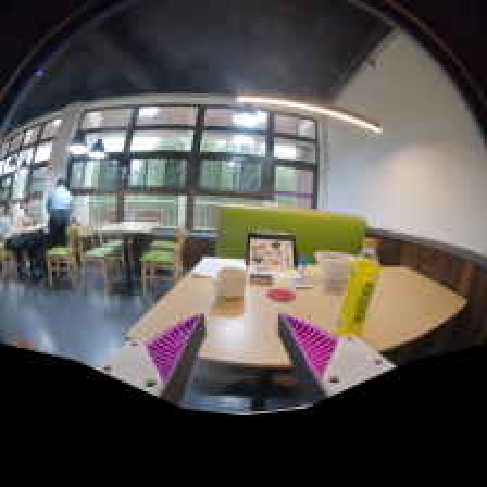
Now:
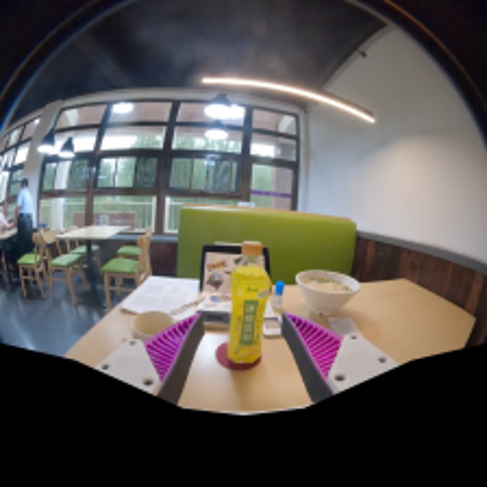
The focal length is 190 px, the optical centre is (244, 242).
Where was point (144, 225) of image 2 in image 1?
[172, 222]
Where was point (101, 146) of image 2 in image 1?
[130, 148]
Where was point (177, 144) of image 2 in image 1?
[204, 147]
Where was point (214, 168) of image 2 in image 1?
[240, 170]
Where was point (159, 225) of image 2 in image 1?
[190, 222]
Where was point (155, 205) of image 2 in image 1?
[185, 204]
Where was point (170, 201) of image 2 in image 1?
[199, 200]
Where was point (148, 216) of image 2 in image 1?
[176, 214]
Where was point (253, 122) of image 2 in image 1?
[275, 127]
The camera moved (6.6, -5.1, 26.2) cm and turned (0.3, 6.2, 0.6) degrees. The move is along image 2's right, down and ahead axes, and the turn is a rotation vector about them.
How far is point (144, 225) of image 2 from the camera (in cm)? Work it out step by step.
In image 1: (172, 222)
Lens distortion: too large to triangulate
Depth by eye ≈ 286.1 cm
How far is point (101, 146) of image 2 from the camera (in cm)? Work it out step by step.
In image 1: (130, 148)
Lens distortion: too large to triangulate
Depth by eye ≈ 215.9 cm
